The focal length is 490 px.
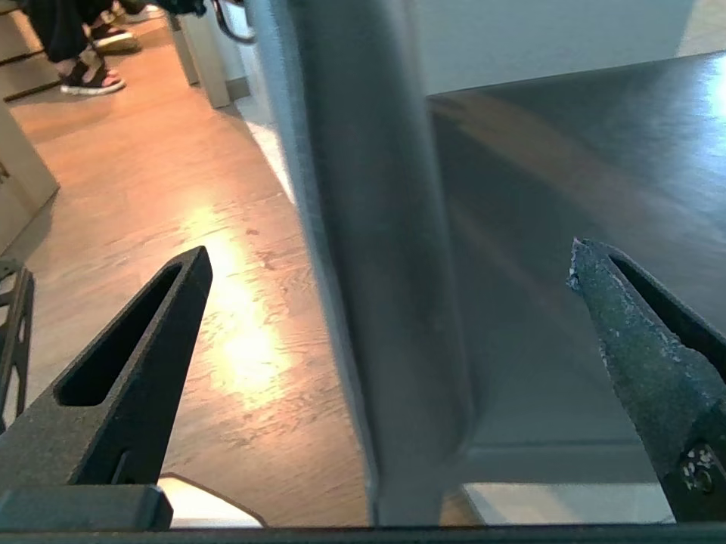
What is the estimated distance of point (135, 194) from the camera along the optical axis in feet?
4.751

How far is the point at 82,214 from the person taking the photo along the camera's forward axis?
4.591ft

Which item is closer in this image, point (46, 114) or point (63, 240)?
point (63, 240)

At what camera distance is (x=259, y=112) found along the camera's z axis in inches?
68.59

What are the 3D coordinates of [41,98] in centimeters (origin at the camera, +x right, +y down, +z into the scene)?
(-143.4, -77.4, 210.0)

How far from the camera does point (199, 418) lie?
2.928 feet

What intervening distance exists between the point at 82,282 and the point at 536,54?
1130 millimetres

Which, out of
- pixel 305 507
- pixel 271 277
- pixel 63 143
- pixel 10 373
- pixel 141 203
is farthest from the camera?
pixel 63 143

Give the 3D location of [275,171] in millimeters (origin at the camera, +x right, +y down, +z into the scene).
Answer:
(-264, -302, 1450)

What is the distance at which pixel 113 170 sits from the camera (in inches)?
61.62

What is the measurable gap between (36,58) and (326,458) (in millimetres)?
2580

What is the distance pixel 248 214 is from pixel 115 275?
0.369 metres

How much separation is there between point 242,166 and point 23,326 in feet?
3.548

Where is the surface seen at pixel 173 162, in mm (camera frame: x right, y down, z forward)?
(-620, -360, 1561)

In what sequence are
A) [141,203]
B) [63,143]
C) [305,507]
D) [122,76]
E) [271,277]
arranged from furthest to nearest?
[122,76] > [63,143] > [141,203] > [271,277] > [305,507]

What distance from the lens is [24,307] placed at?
490 millimetres

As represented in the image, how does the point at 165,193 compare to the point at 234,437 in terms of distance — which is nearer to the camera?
the point at 234,437

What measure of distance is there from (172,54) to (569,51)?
2109 millimetres

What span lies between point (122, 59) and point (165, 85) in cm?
53.5

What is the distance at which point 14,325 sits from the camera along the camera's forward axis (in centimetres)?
46.6

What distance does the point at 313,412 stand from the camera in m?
0.854

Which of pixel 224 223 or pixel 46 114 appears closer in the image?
pixel 224 223

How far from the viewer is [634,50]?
767mm
